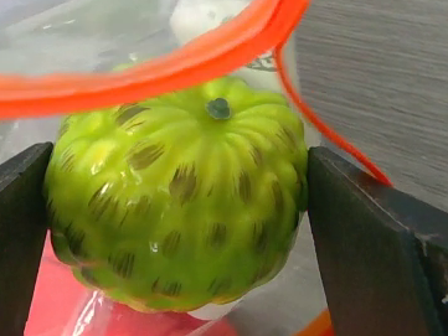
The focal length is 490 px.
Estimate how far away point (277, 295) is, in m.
0.26
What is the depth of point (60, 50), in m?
0.40
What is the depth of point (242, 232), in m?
0.11
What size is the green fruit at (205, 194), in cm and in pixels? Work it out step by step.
Real size ~ 6.8 cm
Edge pixels: (51, 233), (306, 169)
Size in the image = sqrt((306 - 51)**2 + (233 - 169)**2) = 263 px
